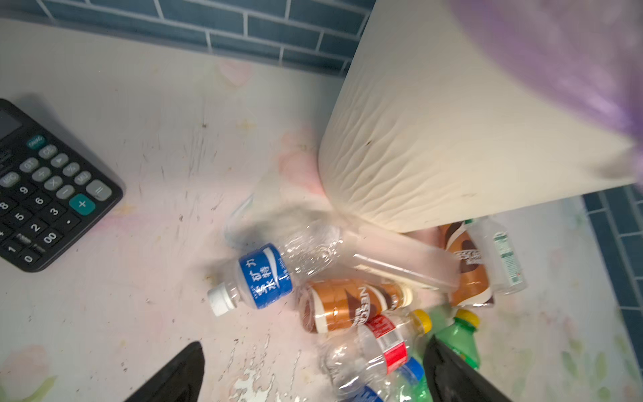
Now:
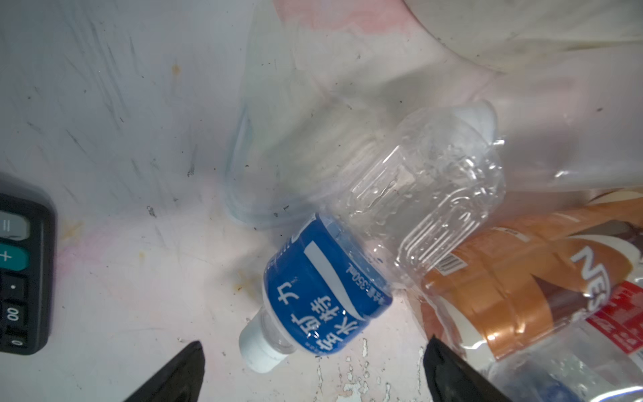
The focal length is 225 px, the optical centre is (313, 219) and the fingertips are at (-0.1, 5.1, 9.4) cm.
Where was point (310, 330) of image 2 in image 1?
[255, 279]
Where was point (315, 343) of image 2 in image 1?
[255, 287]
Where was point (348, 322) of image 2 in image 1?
[272, 282]
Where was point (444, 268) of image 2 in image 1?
[316, 282]
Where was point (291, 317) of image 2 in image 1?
[250, 272]
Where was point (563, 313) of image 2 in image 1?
[353, 314]
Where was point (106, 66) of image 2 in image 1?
[199, 154]
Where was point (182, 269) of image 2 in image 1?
[179, 254]
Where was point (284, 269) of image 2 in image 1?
[251, 255]
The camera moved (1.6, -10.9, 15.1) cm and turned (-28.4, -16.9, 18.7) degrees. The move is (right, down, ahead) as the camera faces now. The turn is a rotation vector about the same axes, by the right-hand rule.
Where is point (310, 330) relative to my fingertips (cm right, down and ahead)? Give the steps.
In image 1: (255, 279)
Lens distortion: small
With the camera's turn undone = (255, 279) rotated by (28.4, 16.9, -18.7) degrees = (326, 170)
Parallax in y = 170 - 330 = -160 px
Pixels from centre = 170 - 219 = -49 px
Depth = (focal length * move down - pixels from centre * move ahead) / parallax = (225 * (-10.9) - (-49) * 15.1) / (-160) = (-2452.5 - (-739.9)) / (-160) = -1712.6 / (-160) = 10.7 cm
Right of the camera ≈ -0.1 cm
Down from the camera ≈ 4.9 cm
From the fingertips = (right, down, depth) - fingertips = (-0.1, 4.9, 10.7) - (-0.1, 5.1, 9.4) = (0.0, -0.2, 1.3) cm
Is that point where the fingertips would close? maybe
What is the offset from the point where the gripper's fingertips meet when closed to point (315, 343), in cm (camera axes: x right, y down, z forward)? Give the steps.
In image 1: (255, 287)
Lens distortion: small
With the camera's turn undone = (255, 287) rotated by (28.4, 16.9, -18.7) degrees = (329, 177)
Parallax in y = 177 - 343 = -166 px
Pixels from centre = 177 - 219 = -42 px
Depth = (focal length * move down - pixels from centre * move ahead) / parallax = (225 * (-10.9) - (-42) * 15.1) / (-166) = (-2452.5 - (-634.2)) / (-166) = -1818.3 / (-166) = 11.0 cm
Right of the camera ≈ 0.1 cm
Down from the camera ≈ 5.6 cm
From the fingertips = (right, down, depth) - fingertips = (0.1, 5.6, 11.0) - (-0.1, 5.1, 9.4) = (0.2, 0.5, 1.6) cm
Is that point where the fingertips would close? maybe
